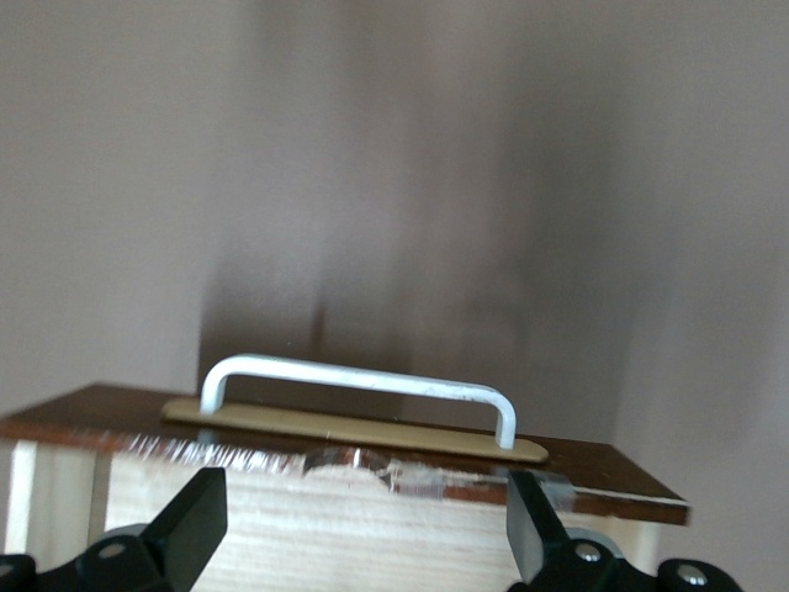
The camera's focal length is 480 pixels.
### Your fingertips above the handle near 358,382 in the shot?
No.

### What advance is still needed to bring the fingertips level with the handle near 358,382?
0.105 m.

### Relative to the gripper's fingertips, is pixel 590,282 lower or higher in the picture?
Higher.

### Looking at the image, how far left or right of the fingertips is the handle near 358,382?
Left by 0.012 m.

